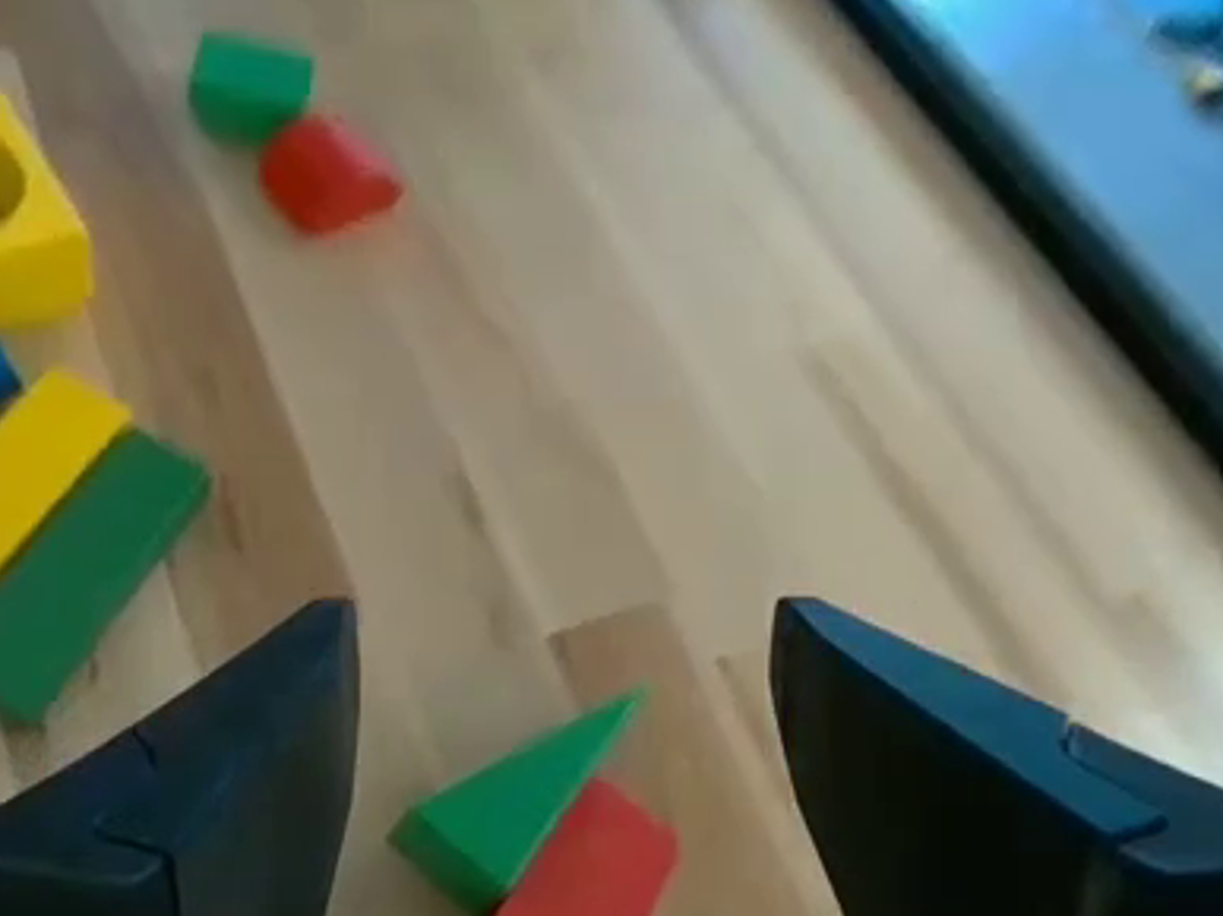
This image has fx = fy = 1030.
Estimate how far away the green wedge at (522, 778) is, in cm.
22.5
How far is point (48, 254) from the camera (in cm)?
27.1
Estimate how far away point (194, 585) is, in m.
0.258
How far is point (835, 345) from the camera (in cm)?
36.3
